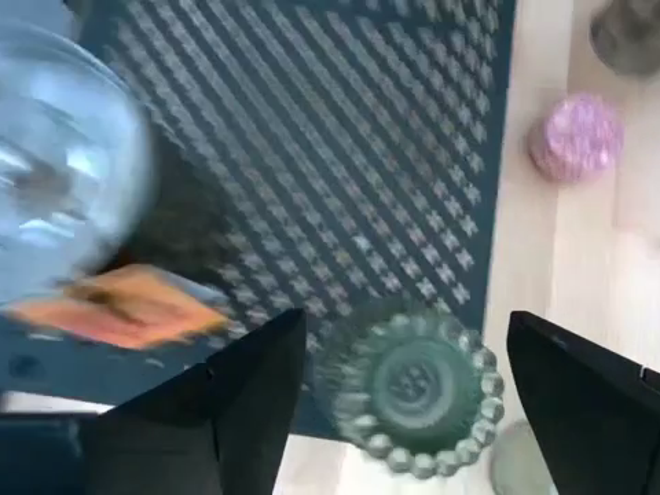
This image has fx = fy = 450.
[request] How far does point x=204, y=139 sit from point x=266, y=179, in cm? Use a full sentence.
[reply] The estimated distance from point x=204, y=139 to point x=266, y=179 is 3.5 centimeters.
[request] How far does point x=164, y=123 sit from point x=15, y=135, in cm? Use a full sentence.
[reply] The estimated distance from point x=164, y=123 to point x=15, y=135 is 9.7 centimeters.
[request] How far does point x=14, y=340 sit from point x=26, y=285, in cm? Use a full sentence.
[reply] The estimated distance from point x=14, y=340 to point x=26, y=285 is 11.0 centimeters.
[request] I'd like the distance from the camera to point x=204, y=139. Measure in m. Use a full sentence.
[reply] The z-distance from the camera to point x=204, y=139 is 0.216 meters.
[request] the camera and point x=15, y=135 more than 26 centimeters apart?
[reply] no
